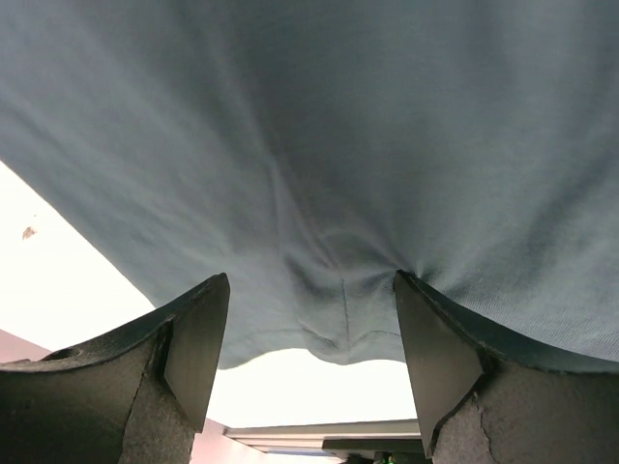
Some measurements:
### Work out how far point column 166, row 20 is from the camera's viewpoint.
[A] 10.1 cm
[B] 17.9 cm
[A] 10.1 cm

### Work out how far point column 508, row 397 is from the camera's viewpoint.
[A] 3.3 cm
[B] 6.4 cm
[B] 6.4 cm

### Work out how far point column 173, row 56 is from the camera's viewpoint.
[A] 11.0 cm
[B] 20.5 cm
[A] 11.0 cm

### Work out how far point column 584, row 156 is from the camera's viewpoint.
[A] 9.7 cm
[B] 20.4 cm
[C] 89.9 cm
[D] 42.9 cm
[A] 9.7 cm

